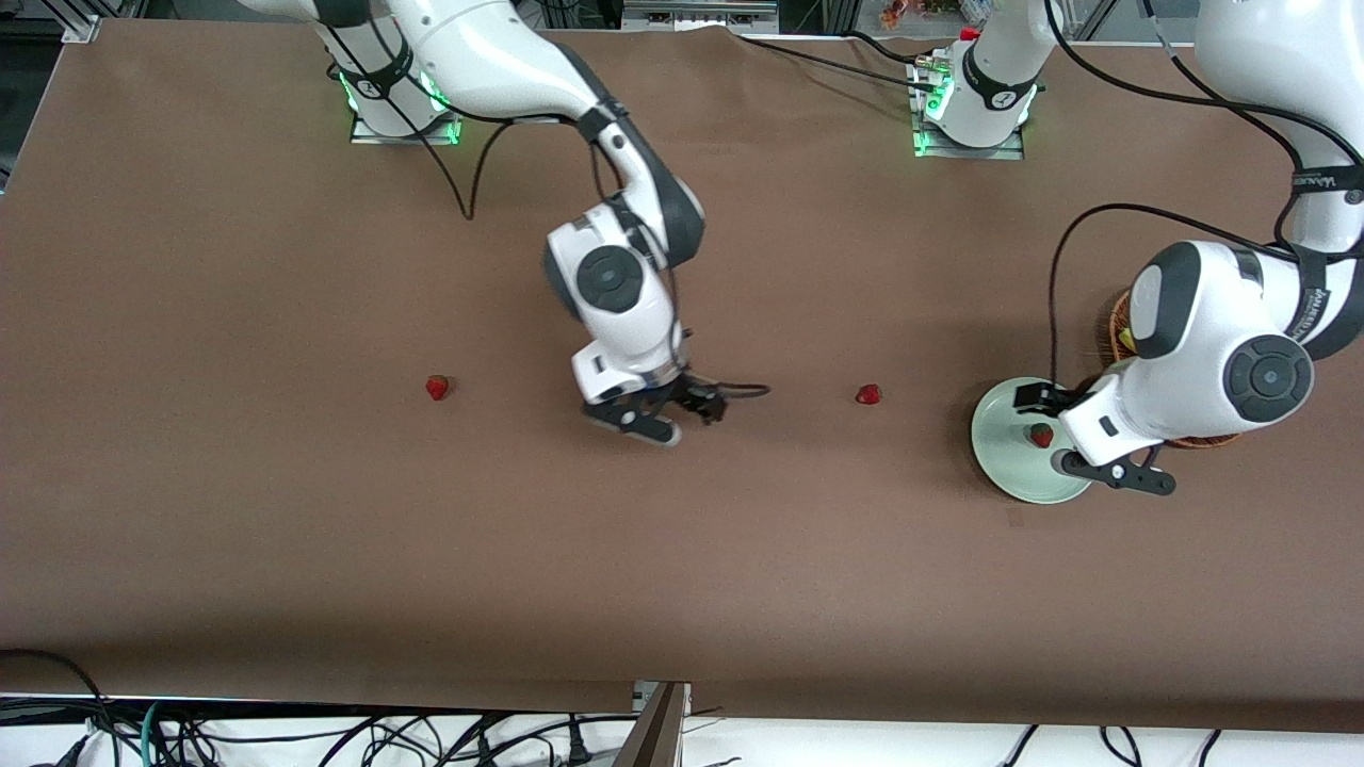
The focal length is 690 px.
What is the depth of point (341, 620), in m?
0.993
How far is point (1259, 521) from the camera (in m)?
1.043
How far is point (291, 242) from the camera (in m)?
1.194
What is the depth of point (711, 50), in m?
1.294
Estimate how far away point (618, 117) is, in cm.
71.7
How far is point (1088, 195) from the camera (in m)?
1.216
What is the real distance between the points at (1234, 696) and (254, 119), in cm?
182.9
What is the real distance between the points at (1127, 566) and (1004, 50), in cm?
79.7
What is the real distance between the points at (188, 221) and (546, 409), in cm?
73.2
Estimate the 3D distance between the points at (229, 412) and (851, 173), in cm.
110.5
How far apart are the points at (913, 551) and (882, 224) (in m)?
0.551
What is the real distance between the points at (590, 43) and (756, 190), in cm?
43.9
